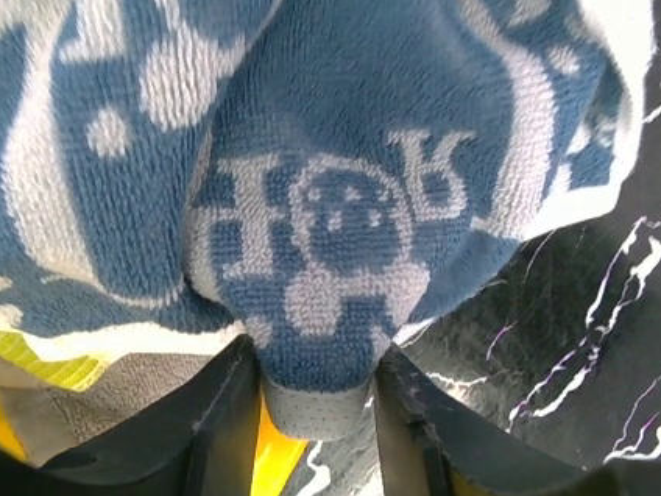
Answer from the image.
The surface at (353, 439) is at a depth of two hundred twenty-one millimetres.
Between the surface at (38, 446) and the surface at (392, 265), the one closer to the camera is the surface at (392, 265).
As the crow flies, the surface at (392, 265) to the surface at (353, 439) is one hundred twenty-six millimetres.
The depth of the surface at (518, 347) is two hundred twenty-six millimetres.
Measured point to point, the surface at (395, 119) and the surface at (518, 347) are one hundred forty-two millimetres apart.
